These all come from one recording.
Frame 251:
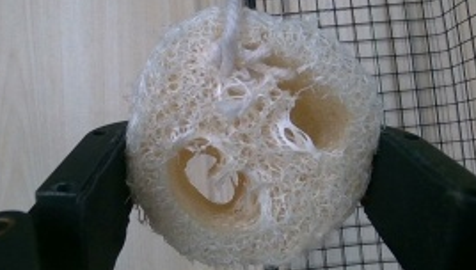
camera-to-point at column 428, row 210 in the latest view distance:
7.5 centimeters
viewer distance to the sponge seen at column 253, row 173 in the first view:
8.3 centimeters
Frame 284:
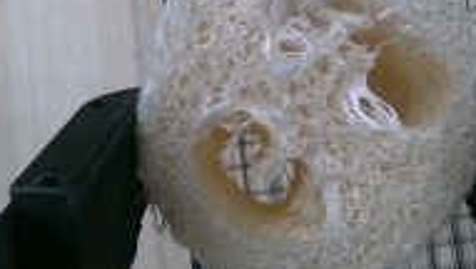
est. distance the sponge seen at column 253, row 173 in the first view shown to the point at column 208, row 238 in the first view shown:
1.8 centimeters
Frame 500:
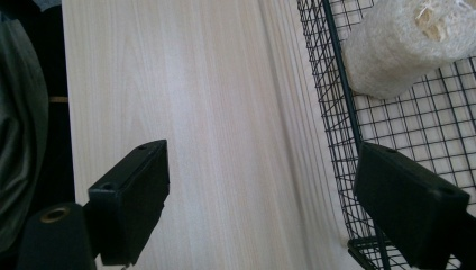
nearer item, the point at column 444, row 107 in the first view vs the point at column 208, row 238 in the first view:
the point at column 208, row 238 in the first view
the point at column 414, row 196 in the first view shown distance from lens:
7.9 centimeters
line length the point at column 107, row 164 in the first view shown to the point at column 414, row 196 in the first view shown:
6.1 centimeters
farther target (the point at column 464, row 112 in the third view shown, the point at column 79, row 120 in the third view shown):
the point at column 79, row 120 in the third view shown
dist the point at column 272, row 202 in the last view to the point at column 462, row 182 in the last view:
15.6 centimeters
